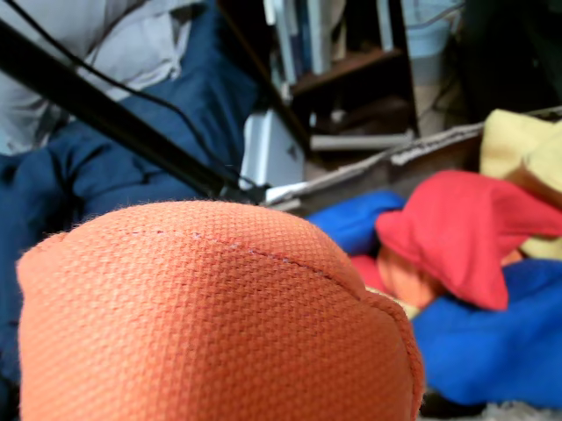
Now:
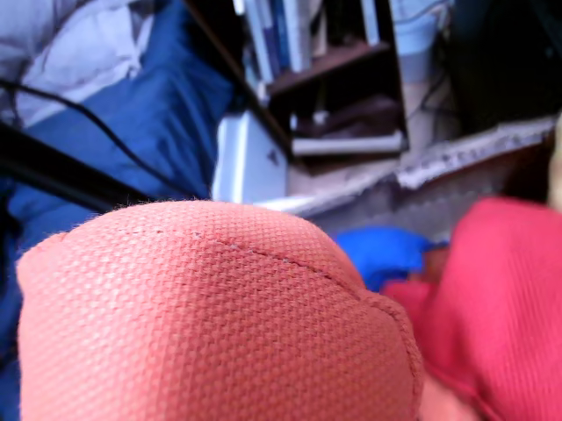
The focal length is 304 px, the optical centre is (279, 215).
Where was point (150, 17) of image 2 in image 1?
[188, 23]
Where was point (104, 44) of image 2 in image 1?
[149, 48]
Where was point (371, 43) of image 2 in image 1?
[386, 49]
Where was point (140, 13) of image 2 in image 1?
[179, 19]
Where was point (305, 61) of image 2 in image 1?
[325, 65]
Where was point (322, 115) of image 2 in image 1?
[339, 113]
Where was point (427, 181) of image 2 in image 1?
[409, 160]
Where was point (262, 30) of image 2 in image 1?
[289, 37]
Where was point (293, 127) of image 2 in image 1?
[312, 124]
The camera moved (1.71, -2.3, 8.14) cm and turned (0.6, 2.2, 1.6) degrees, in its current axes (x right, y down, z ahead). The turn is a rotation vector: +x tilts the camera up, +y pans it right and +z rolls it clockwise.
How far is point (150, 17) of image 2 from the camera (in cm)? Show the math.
Match in image 1: (188, 23)
Lens distortion: small
With the camera's turn undone = (188, 23) rotated by (-0.6, -2.2, -1.6) degrees = (170, 28)
Parallax in x = 170 - 150 = 20 px
Pixels from centre = 170 - 279 = -109 px
Depth = (focal length × move right - pixels from centre × move ahead) / parallax = (304 × 1.71 - (-109) × 8.14) / 20 = (519.84 - (-887.26)) / 20 = 1407.1 / 20 = 70.4 cm
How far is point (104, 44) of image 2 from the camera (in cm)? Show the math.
Match in image 1: (149, 48)
Lens distortion: small
With the camera's turn undone = (149, 48) rotated by (-0.6, -2.2, -1.6) degrees = (131, 53)
Parallax in x = 131 - 104 = 27 px
Pixels from centre = 131 - 279 = -148 px
Depth = (focal length × move right - pixels from centre × move ahead) / parallax = (304 × 1.71 - (-148) × 8.14) / 27 = (519.84 - (-1204.72)) / 27 = 1724.56 / 27 = 63.9 cm
